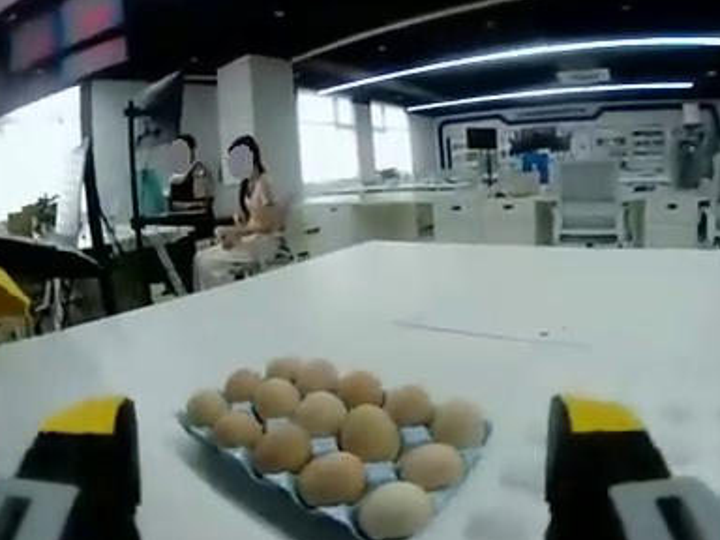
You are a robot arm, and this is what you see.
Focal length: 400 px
Depth check: which is nearer the camera, the spot at x=510, y=242 or the spot at x=469, y=59?

The spot at x=510, y=242

Depth check: which is nearer the camera, the spot at x=362, y=49 or the spot at x=419, y=126?

The spot at x=362, y=49

Depth check: which is nearer the camera, the spot at x=379, y=23 or the spot at x=182, y=229?

The spot at x=182, y=229

Along the viewing direction, how far away is the spot at x=593, y=188? Use feet. No need to be exact.

7 ft

Distance from the spot at x=419, y=126 to the spot at x=379, y=23? Use feet. No need to be exact.

8 ft

Kindly provide the distance between the spot at x=362, y=49 and the spot at x=593, y=188. Use feet. No need to be exact.

12 ft

how far the spot at x=469, y=59 from the spot at x=510, y=242
Use feet. No need to be exact.

10 ft

